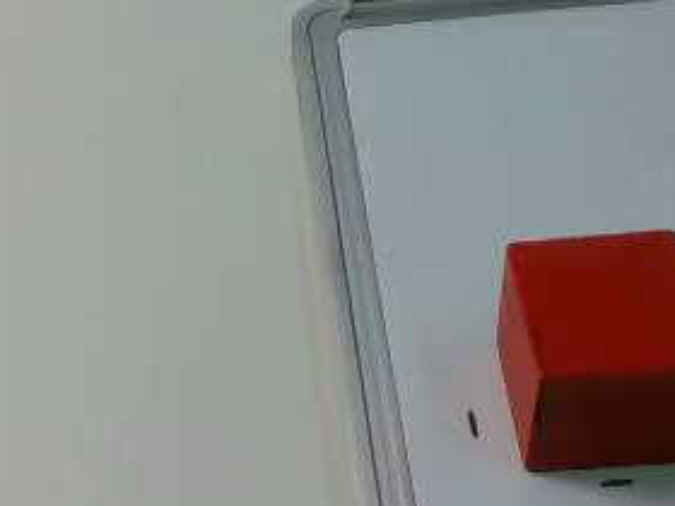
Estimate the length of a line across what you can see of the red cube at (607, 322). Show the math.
Real span ≈ 6.9 cm
Opposite edges: (600, 234), (619, 467)
Apparent span = √((619 − 600)² + (467 − 234)²) = 234 px
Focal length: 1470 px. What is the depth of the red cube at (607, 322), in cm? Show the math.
Depth = focal length × real span ÷ apparent span = 1470 × 6.9 ÷ 234 = 43.3 cm
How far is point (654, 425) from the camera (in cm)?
42.5
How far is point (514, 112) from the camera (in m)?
0.551
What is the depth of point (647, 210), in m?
0.513
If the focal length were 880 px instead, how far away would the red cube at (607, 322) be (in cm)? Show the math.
Depth = focal length × real span ÷ apparent span = 880 × 6.9 ÷ 234 = 25.9 cm
